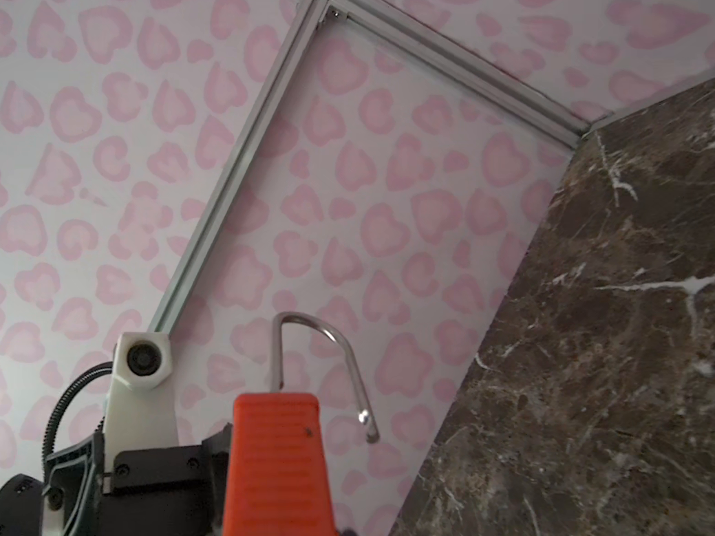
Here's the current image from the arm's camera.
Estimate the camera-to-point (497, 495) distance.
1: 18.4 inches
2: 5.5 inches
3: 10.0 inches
1
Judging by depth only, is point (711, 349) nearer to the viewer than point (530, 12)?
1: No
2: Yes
2
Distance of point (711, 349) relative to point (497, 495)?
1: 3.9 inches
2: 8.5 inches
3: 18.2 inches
2
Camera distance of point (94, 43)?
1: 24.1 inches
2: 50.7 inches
1
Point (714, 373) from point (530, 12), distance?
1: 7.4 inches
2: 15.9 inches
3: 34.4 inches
2
